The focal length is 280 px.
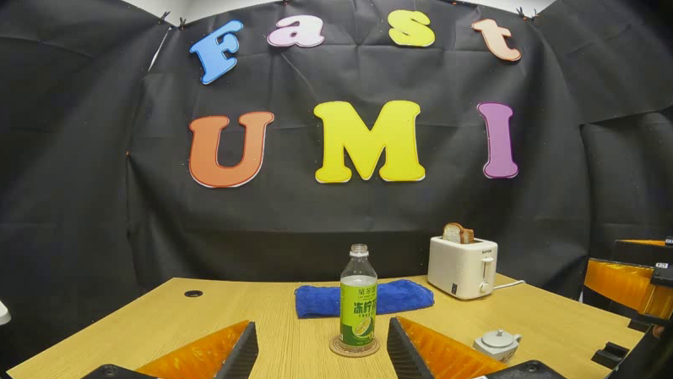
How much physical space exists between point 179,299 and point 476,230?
910 millimetres

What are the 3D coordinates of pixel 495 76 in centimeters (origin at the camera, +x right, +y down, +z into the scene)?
(60.1, -49.8, 81.1)

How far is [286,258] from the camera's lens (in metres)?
0.77

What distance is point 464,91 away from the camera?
0.82 m

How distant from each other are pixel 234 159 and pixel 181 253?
395 millimetres

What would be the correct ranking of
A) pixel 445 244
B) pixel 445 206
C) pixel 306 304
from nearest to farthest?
pixel 306 304
pixel 445 244
pixel 445 206

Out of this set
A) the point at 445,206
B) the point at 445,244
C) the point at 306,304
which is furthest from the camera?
the point at 445,206

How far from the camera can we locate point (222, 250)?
0.77 meters

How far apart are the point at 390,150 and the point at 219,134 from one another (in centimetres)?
54.7

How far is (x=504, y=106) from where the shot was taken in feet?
2.62

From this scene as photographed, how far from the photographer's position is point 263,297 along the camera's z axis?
0.62 meters

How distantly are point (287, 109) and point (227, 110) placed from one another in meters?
0.21

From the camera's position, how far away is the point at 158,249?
75.4 cm

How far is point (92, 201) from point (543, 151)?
60.88 inches

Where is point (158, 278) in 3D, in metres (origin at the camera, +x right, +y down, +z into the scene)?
(-0.622, 0.340, 0.743)

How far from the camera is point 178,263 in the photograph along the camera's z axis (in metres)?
0.76

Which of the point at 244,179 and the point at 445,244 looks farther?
the point at 244,179

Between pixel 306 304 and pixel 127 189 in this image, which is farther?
pixel 127 189

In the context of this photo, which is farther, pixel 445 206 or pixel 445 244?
pixel 445 206

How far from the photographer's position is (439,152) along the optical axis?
80.4cm

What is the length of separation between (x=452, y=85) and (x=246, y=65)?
72.2 cm

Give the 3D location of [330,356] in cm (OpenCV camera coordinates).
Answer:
(-0.5, 29.8, 35.2)

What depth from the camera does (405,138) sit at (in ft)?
2.64
